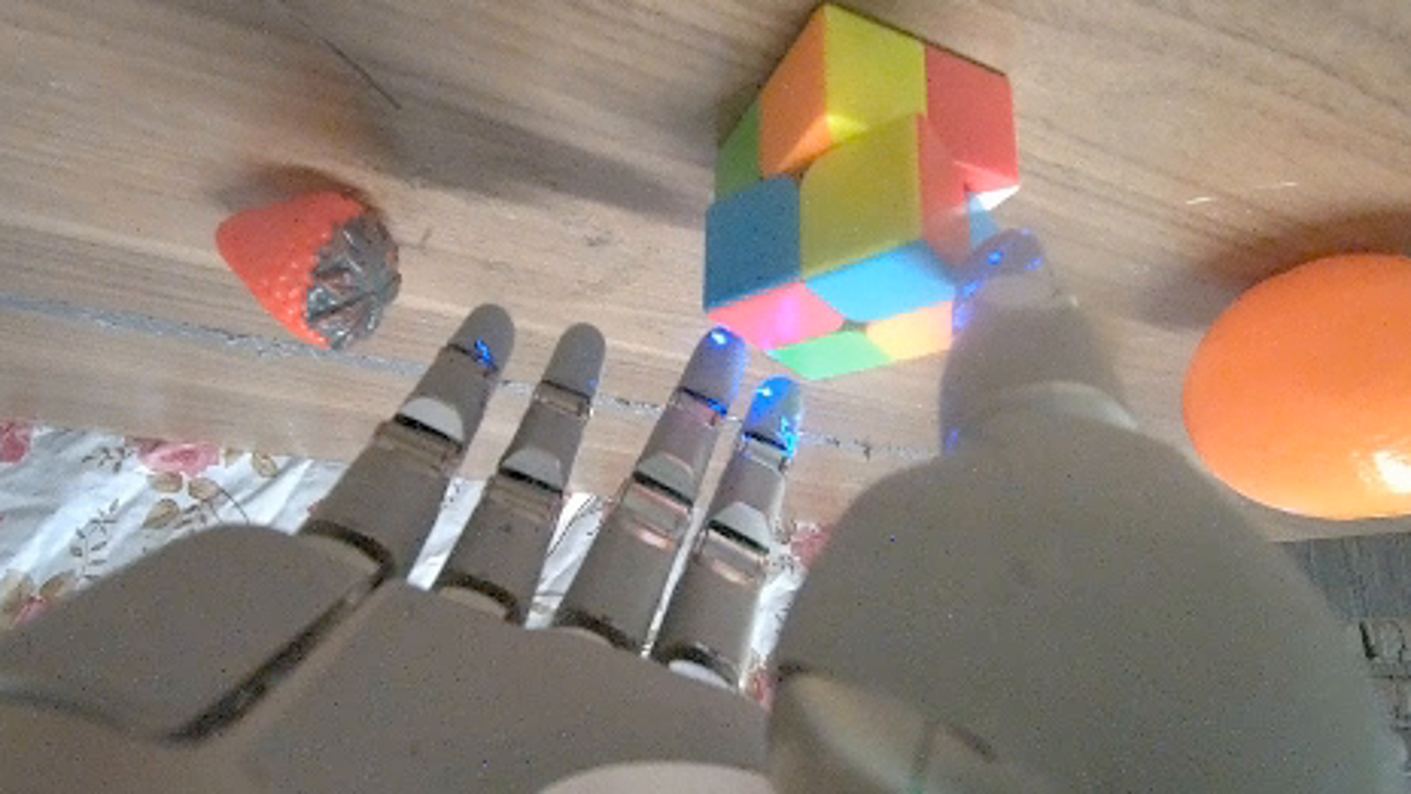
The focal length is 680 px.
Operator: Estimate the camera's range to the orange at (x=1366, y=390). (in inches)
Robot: approx. 7.0 inches
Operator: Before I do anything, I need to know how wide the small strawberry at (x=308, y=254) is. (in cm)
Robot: approx. 4.1 centimeters
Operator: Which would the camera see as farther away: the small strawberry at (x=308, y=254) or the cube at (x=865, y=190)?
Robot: the small strawberry
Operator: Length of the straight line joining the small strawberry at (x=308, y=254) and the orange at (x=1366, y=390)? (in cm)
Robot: approx. 28.0 centimeters
